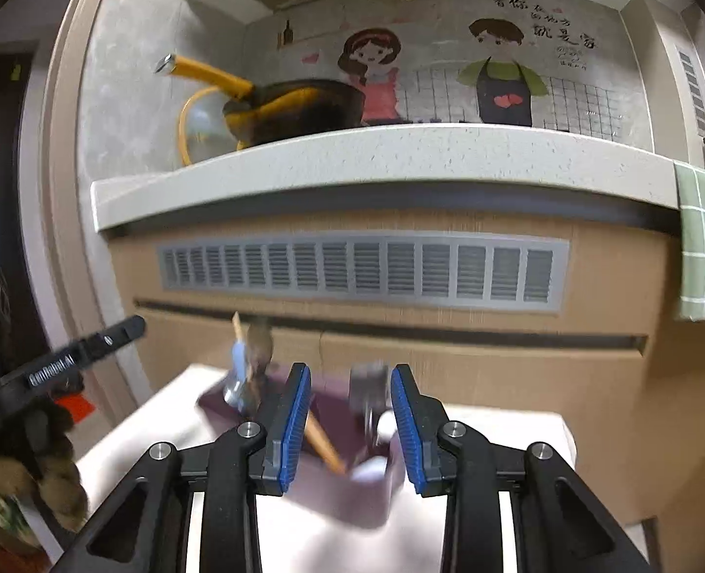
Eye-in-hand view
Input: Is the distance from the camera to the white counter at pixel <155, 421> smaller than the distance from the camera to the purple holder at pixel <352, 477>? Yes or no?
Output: No.
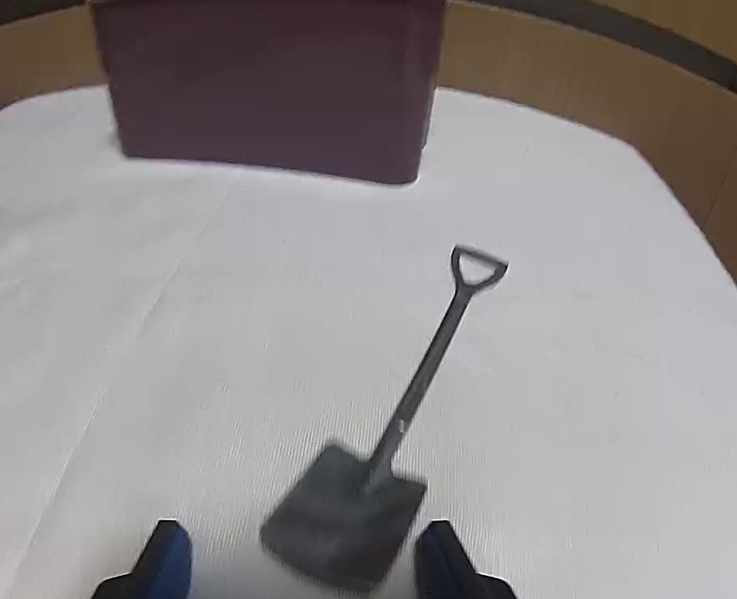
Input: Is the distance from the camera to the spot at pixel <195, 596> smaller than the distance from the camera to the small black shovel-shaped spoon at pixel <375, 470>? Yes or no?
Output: Yes.
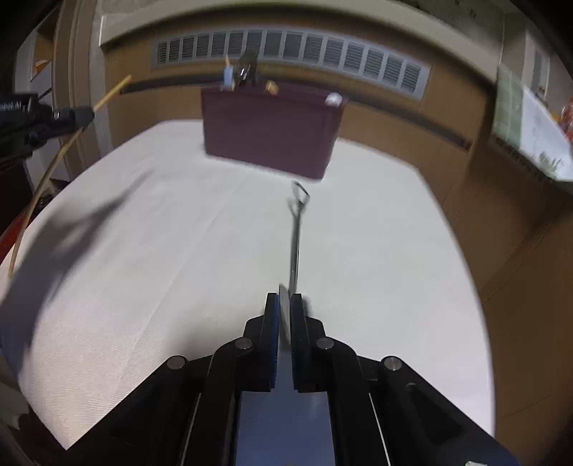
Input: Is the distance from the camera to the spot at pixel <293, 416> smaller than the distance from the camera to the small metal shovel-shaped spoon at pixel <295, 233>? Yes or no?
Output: Yes.
